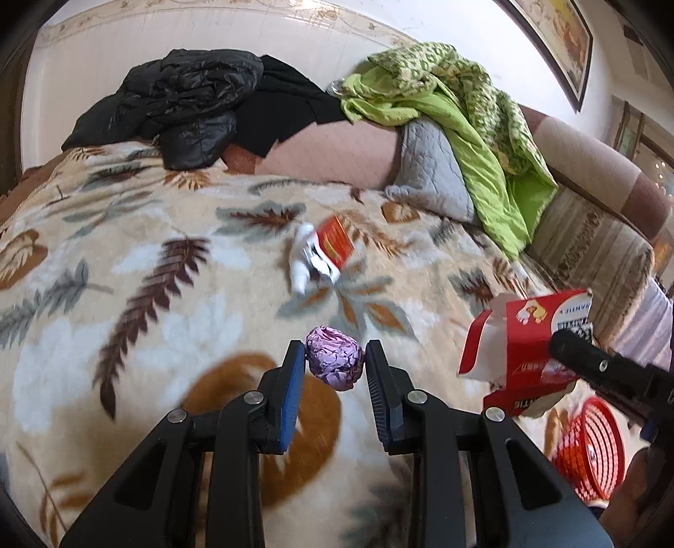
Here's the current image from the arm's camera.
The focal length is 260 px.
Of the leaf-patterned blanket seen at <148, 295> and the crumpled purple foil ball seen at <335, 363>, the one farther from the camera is the leaf-patterned blanket.
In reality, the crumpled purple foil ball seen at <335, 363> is 31 millimeters wide.
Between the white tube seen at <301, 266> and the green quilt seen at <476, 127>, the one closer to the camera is the white tube.
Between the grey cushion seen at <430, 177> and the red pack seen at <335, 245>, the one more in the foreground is the red pack.
